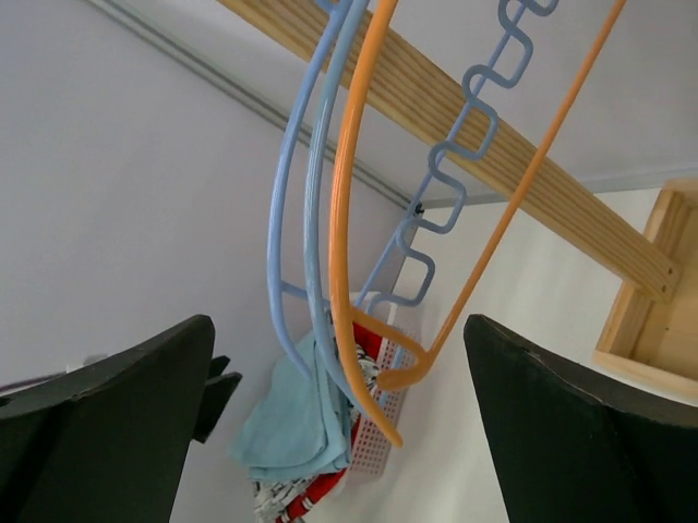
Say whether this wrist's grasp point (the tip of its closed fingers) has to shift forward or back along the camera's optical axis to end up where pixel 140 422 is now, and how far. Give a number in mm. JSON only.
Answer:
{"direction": "back", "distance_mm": 53}

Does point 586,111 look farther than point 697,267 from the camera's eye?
Yes

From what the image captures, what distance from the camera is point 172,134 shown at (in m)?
0.772

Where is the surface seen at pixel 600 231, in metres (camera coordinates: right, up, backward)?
(0.241, 0.032, -0.405)

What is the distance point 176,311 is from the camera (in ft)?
2.604

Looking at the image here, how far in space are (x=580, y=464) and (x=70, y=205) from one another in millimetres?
813

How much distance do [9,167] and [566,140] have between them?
2.740ft

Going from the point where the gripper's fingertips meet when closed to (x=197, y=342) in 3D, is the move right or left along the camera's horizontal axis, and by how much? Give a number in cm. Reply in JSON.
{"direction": "left", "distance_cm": 4.3}

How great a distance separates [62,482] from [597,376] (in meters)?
0.105

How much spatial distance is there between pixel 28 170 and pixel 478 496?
0.830 meters

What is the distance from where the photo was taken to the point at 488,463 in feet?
1.902

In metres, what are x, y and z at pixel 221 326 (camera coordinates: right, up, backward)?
(-0.249, -0.120, -0.838)

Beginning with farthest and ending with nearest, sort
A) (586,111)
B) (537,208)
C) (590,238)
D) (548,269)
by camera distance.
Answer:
(548,269) → (586,111) → (590,238) → (537,208)

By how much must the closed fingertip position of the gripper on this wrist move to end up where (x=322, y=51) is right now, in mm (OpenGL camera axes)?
(-12, 143, -94)

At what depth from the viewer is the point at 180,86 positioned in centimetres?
77.3

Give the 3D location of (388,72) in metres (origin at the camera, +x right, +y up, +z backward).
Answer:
(0.026, 0.128, -0.282)

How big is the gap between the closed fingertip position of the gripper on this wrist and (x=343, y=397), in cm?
52.9

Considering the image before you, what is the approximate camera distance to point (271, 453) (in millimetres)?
697

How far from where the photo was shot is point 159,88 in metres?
0.756

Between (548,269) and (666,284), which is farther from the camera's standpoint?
(548,269)

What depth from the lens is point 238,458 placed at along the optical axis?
2.580 ft

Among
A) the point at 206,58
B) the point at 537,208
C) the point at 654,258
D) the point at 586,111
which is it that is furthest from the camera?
the point at 206,58

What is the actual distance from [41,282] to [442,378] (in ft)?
2.216

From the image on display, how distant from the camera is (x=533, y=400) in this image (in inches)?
3.84

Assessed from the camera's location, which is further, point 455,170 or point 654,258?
point 455,170

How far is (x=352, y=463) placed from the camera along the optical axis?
0.670 meters

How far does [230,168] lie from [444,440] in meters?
0.617
